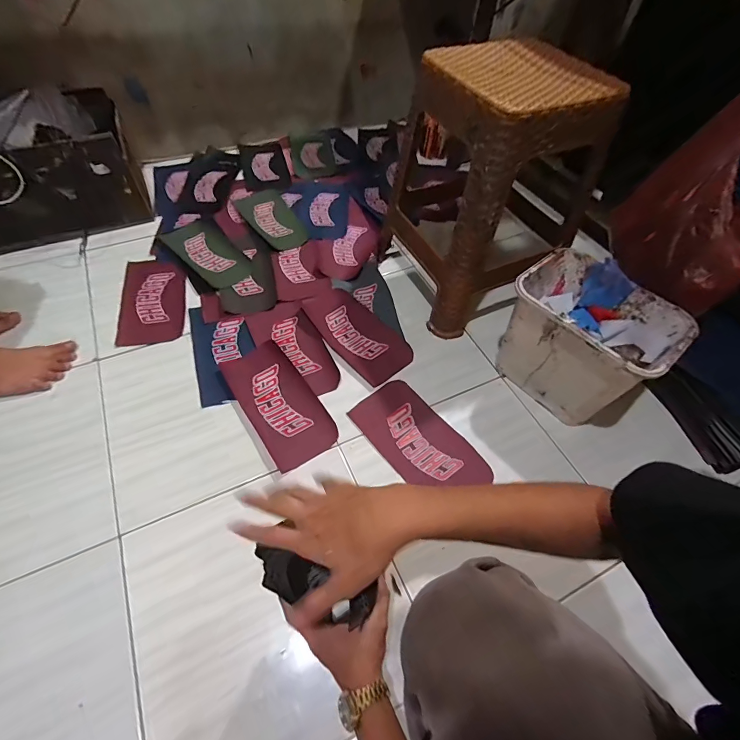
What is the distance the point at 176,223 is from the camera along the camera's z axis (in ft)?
3.705

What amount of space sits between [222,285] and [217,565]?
65.5 centimetres

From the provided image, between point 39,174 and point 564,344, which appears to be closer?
point 564,344

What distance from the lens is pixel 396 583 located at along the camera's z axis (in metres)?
0.638

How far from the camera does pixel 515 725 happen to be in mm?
228

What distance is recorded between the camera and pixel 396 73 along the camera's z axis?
1.469 meters

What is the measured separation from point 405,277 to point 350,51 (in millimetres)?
927

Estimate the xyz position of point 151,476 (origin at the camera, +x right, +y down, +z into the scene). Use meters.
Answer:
(-0.400, 0.195, 0.718)

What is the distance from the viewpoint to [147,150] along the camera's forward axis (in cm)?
131.0

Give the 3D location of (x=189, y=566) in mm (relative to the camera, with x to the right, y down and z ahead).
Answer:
(-305, 332, 662)

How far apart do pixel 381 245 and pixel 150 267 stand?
2.021 feet

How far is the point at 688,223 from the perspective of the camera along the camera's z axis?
65.1 centimetres

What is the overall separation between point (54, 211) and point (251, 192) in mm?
520

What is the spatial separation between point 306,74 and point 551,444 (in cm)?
141.0

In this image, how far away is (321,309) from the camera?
0.964 m

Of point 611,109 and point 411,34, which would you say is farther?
point 411,34

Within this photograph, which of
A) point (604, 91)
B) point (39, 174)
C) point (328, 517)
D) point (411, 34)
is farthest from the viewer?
point (411, 34)

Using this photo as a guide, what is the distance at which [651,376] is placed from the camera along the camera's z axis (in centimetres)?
61.0

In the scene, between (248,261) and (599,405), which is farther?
(248,261)

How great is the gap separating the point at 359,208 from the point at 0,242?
0.943 meters

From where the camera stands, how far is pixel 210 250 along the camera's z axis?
107.2 cm

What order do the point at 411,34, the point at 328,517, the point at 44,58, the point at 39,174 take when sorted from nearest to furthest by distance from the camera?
1. the point at 328,517
2. the point at 39,174
3. the point at 44,58
4. the point at 411,34

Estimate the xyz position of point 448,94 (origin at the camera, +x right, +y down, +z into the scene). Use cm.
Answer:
(13.5, -47.5, 67.6)
